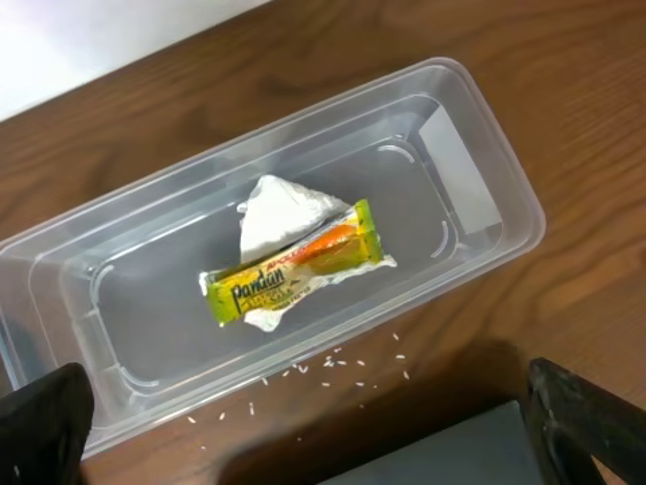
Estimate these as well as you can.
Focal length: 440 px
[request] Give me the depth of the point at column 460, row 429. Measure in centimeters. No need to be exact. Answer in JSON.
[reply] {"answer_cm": 34}
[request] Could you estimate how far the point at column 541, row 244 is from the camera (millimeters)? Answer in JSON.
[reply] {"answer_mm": 372}
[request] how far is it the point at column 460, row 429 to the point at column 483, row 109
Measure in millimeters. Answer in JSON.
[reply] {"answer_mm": 237}
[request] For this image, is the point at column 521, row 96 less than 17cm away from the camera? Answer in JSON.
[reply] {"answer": false}
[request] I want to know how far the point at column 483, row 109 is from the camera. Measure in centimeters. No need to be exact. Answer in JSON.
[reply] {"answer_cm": 30}
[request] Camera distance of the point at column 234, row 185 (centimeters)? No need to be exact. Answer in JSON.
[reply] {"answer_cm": 34}
